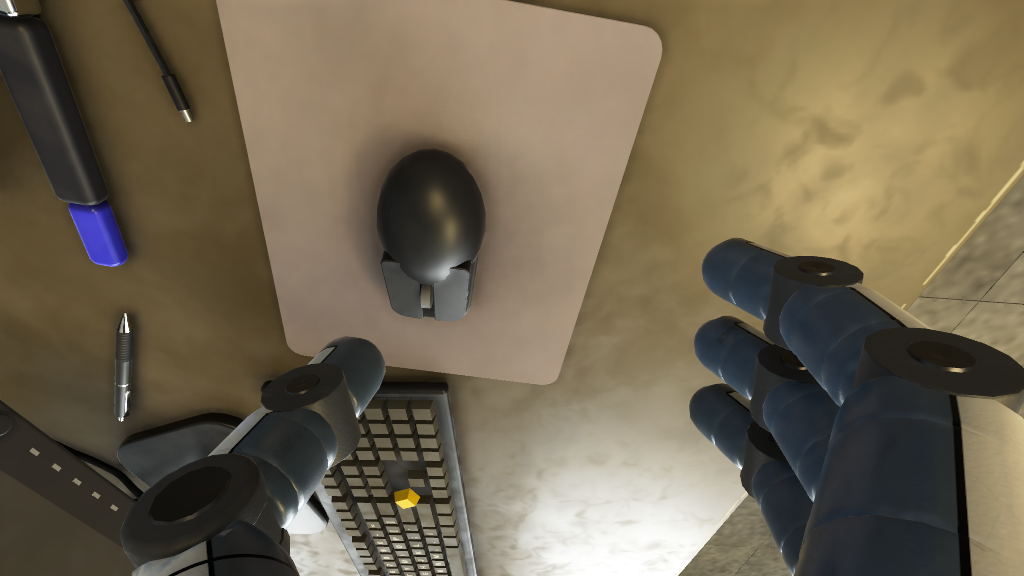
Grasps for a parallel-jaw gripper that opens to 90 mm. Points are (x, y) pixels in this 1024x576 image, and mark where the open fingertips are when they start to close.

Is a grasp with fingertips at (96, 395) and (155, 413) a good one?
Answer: No

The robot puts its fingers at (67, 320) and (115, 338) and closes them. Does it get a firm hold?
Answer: No

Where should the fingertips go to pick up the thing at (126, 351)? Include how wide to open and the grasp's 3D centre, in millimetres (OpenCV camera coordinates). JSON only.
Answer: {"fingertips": [[106, 362], [149, 375]], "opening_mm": 31, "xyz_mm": [-303, 64, 360]}

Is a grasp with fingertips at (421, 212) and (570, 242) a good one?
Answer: No

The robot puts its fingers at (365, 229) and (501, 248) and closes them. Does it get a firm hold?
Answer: Yes

